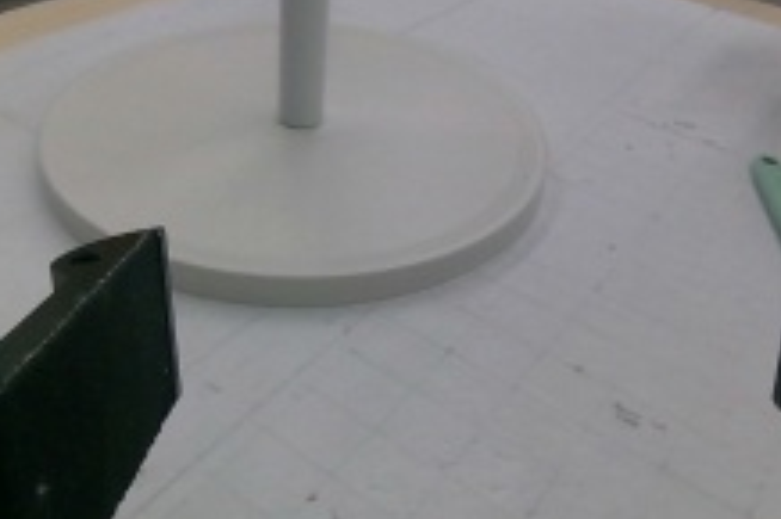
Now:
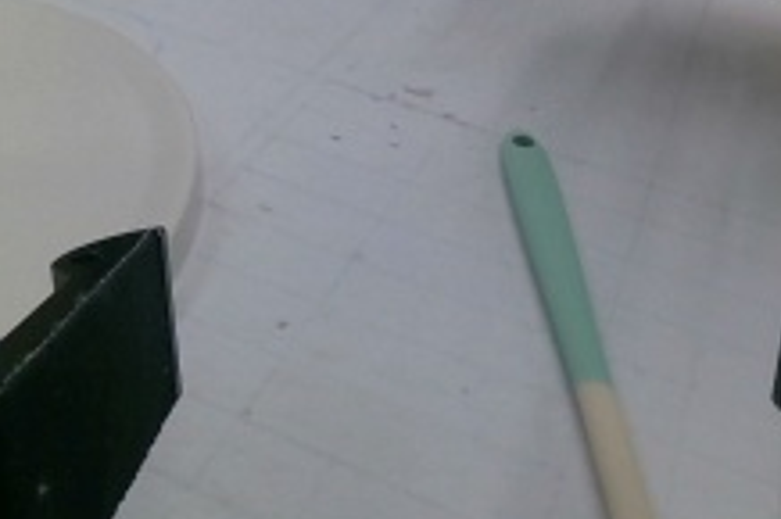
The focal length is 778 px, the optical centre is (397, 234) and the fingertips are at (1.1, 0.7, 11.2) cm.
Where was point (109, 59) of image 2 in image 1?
[473, 78]
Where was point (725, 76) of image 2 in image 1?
out of view
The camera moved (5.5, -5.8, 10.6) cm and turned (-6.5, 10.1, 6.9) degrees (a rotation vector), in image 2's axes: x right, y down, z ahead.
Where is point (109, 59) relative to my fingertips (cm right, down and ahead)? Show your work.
Same point in image 1: (473, 78)
Lens distortion: small
With the camera's turn undone = (473, 78) rotated by (6.5, -10.1, -6.9) degrees = (311, -16)
Disparity in x = 311 - 109 = 202 px
Pixels from centre = 311 - 397 = -86 px
Depth = (focal length × move right - pixels from centre × move ahead) / disparity = (778 × 5.5 - (-86) × 10.6) / 202 = (4279 - (-911.6)) / 202 = 5190.6 / 202 = 25.7 cm
Right of the camera = (x - centre x) × depth / focal length = (109 - 397) × 25.7 / 778 = -9.5 cm
Down from the camera = (y - centre y) × depth / focal length = (59 - 234) × 25.7 / 778 = -5.8 cm
Offset = (right, down, depth) - fingertips = (-9.5, -5.8, 25.7) - (1.1, 0.7, 11.2) = (-10.6, -6.5, 14.5) cm
Would closing now pinch that exact spot? no
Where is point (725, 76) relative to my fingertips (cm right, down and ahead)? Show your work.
Same point in image 1: out of view, so can't triangulate
Depth by eye ≈ 31.6 cm
Right of the camera = (x - centre x) × depth / focal length = (725 - 397) × 31.6 / 778 = 13.3 cm
Down from the camera = (y - centre y) × depth / focal length = (76 - 234) × 31.6 / 778 = -6.4 cm
Offset = (right, down, depth) - fingertips = (13.3, -6.4, 31.6) - (1.1, 0.7, 11.2) = (12.2, -7.1, 20.4) cm
Would closing now pinch that exact spot? no
